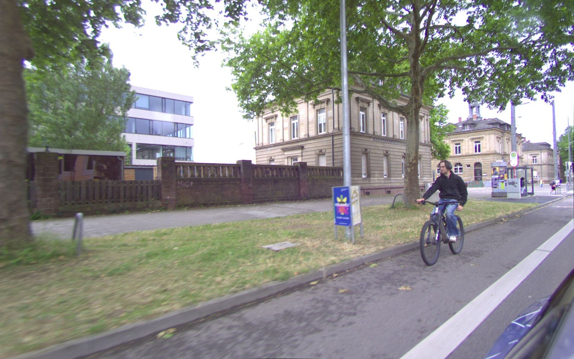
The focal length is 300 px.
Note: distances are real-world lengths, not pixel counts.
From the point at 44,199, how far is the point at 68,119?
11207 millimetres

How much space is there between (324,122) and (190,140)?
31426mm

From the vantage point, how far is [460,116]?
62275mm

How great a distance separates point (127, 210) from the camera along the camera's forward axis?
13513 millimetres

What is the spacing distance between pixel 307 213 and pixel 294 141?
16843 mm

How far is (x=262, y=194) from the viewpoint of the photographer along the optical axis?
60.9 feet

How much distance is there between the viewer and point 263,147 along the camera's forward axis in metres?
32.5

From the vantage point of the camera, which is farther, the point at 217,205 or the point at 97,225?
the point at 217,205

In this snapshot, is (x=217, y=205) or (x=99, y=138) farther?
(x=99, y=138)

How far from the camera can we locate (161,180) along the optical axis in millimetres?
14588

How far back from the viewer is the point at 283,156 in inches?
1191

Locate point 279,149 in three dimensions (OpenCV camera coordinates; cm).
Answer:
(-33, -261, 3069)

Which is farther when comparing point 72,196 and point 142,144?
point 142,144

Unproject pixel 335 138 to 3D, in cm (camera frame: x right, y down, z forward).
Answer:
(442, -303, 2498)

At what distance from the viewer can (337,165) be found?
81.6 feet

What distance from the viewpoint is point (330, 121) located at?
84.2 feet

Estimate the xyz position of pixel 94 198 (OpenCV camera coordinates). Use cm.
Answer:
(-814, 92, 1277)

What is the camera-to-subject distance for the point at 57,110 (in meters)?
22.3

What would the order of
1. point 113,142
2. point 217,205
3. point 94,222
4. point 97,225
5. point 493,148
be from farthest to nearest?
point 493,148 > point 113,142 > point 217,205 > point 94,222 > point 97,225

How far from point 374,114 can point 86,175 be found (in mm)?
22620

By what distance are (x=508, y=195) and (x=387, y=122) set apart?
11384 millimetres

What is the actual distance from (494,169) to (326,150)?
13.8 metres

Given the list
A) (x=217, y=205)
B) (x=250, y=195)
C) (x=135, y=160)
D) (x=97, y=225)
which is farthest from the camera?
(x=135, y=160)
